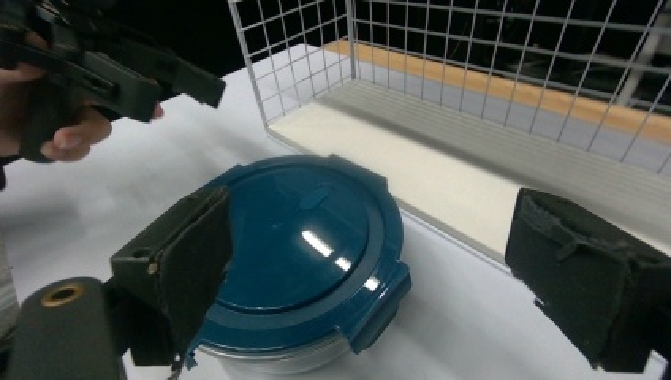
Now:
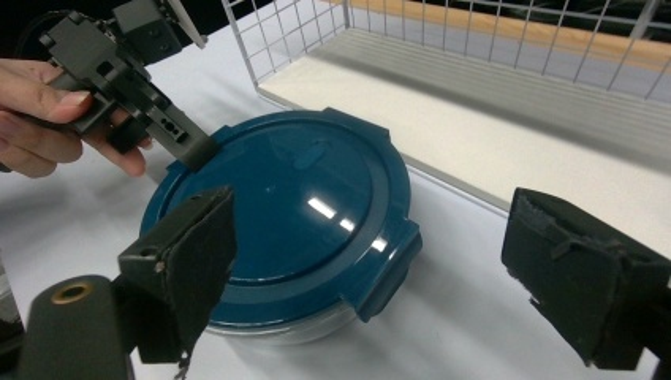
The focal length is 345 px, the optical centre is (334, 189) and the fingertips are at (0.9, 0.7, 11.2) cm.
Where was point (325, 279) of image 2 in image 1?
[320, 312]
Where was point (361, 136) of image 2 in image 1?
[361, 183]
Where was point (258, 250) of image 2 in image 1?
[259, 281]
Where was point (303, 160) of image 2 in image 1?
[307, 201]
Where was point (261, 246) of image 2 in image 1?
[266, 278]
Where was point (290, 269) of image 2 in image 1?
[288, 301]
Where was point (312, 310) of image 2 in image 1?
[308, 339]
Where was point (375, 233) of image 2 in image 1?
[369, 273]
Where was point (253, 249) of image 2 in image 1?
[255, 280]
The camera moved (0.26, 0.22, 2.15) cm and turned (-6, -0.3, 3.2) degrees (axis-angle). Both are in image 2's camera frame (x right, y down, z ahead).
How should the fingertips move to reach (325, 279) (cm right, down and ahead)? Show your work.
Match in image 1: (320, 312)
Lens distortion: small
Corrected for the turn = (320, 312) rotated by (6, 0.3, -3.2) degrees = (328, 273)
Shift in y = 273 - 279 = -6 px, too small to triangulate
Estimated depth ~ 14.9 cm
Right of the camera = (x - centre x) * depth / focal length = (325 - 334) * 14.9 / 345 = -0.4 cm
Down from the camera = (y - centre y) * depth / focal length = (279 - 189) * 14.9 / 345 = 3.9 cm
Offset = (right, down, depth) - fingertips = (-0.4, 3.9, 14.9) - (0.9, 0.7, 11.2) = (-1.3, 3.2, 3.7) cm
Would closing now pinch that exact spot? no
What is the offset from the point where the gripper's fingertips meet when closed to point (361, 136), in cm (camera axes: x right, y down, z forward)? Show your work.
Match in image 1: (361, 183)
Lens distortion: small
Corrected for the turn = (361, 183) rotated by (6, 0.3, -3.2) degrees = (362, 145)
Shift in y = 145 - 136 = 9 px, too small to triangulate
Estimated depth ~ 20.4 cm
Right of the camera = (x - centre x) * depth / focal length = (361 - 334) * 20.4 / 345 = 1.6 cm
Down from the camera = (y - centre y) * depth / focal length = (136 - 189) * 20.4 / 345 = -3.1 cm
Offset = (right, down, depth) - fingertips = (1.6, -3.1, 20.4) - (0.9, 0.7, 11.2) = (0.7, -3.8, 9.2) cm
Would closing now pinch that exact spot? no
